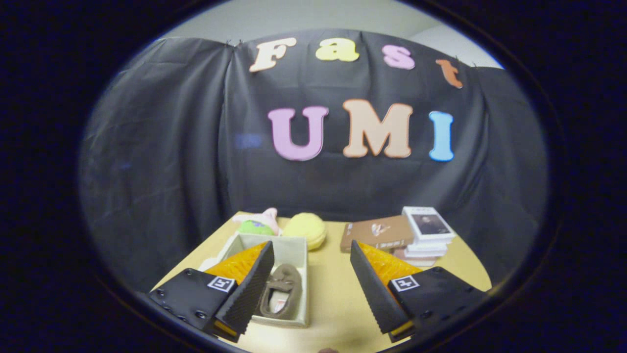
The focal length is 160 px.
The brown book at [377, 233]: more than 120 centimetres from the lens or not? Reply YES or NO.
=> NO
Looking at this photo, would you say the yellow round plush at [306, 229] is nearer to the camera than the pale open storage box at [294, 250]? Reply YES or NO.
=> NO
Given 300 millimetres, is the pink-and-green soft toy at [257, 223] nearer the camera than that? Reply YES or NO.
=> NO
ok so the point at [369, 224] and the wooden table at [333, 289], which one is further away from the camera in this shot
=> The point at [369, 224]
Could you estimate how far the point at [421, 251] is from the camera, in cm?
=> About 41.8 centimetres
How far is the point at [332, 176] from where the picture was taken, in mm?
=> About 832 millimetres
